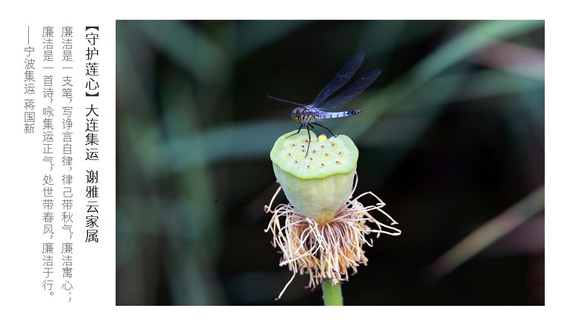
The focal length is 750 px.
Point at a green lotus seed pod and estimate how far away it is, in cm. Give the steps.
Location: (315, 172)
Opposite edges: (290, 133), (338, 209)
Span in the image = √((338 − 290)² + (209 − 133)²) = 90 px
True span ≈ 3.6 cm
Depth = focal length × true span ÷ span in the image = 750 × 3.6 ÷ 90 = 30.0 cm
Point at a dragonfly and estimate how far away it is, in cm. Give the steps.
Location: (334, 102)
Opposite edges: (288, 136), (379, 70)
Span in the image = √((379 − 288)² + (136 − 70)²) = 112 px
True span ≈ 5.4 cm
Depth = focal length × true span ÷ span in the image = 750 × 5.4 ÷ 112 = 36.2 cm
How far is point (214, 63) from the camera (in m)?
0.478
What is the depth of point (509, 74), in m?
0.442
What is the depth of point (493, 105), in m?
0.461
